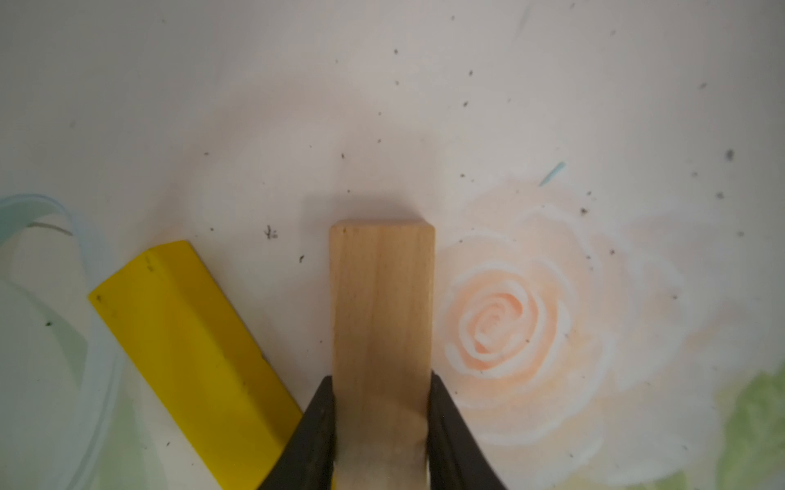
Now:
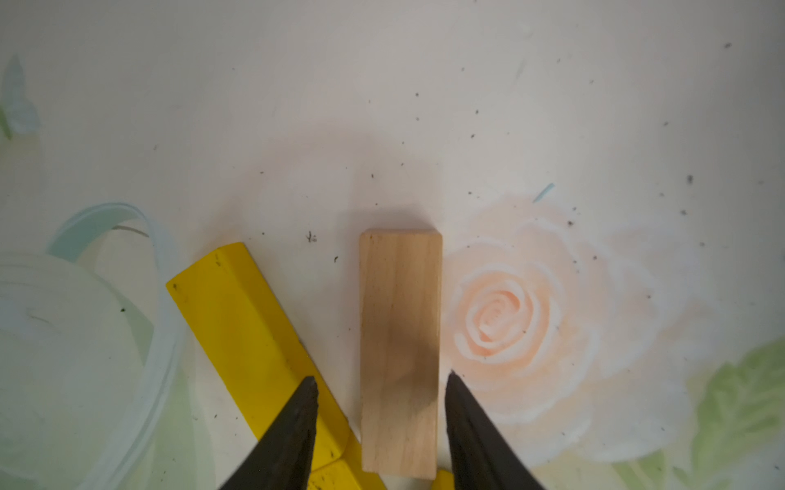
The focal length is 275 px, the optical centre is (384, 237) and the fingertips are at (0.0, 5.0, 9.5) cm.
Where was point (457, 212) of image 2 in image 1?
[447, 199]
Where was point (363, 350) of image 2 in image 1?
[337, 369]
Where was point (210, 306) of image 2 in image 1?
[144, 322]
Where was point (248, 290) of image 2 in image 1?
[191, 300]
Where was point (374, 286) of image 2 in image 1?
[349, 291]
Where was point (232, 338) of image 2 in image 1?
[174, 359]
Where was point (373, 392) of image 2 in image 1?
[349, 419]
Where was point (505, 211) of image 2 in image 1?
[506, 197]
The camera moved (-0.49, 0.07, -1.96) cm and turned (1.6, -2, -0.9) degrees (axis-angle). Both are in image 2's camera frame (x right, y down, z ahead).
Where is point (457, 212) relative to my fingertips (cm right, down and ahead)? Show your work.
Match in image 1: (447, 199)
Lens distortion: small
With the camera's turn undone = (447, 199) rotated by (-1.6, 2, 0.9) degrees = (457, 208)
Disparity in y = 208 - 212 = -4 px, too small to triangulate
Depth by eye ≈ 10.6 cm
Right of the camera = (x - centre x) × depth / focal length = (457 - 384) × 10.6 / 275 = 2.8 cm
Down from the camera = (y - centre y) × depth / focal length = (212 - 237) × 10.6 / 275 = -1.0 cm
Offset = (right, down, depth) - fingertips = (2.8, -1.0, 10.6) - (0.0, 5.0, 9.5) = (2.8, -6.0, 1.1) cm
Between the fingers? no
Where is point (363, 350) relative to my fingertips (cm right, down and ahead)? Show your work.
Match in image 1: (337, 369)
Lens distortion: small
With the camera's turn undone = (337, 369) rotated by (-1.6, 2, 0.9) degrees = (344, 377)
Disparity in y = 377 - 350 = 27 px
Pixels from centre = 377 - 237 = 140 px
Depth = (focal length × move down - pixels from centre × move ahead) / disparity = (275 × 0.07 - 140 × (-1.96)) / 27 = (19.25 - (-274.4)) / 27 = 293.65 / 27 = 10.9 cm
Right of the camera ≈ -0.8 cm
Down from the camera ≈ 4.2 cm
Offset = (right, down, depth) - fingertips = (-0.8, 4.2, 10.9) - (0.0, 5.0, 9.5) = (-0.8, -0.8, 1.4) cm
Between the fingers? no
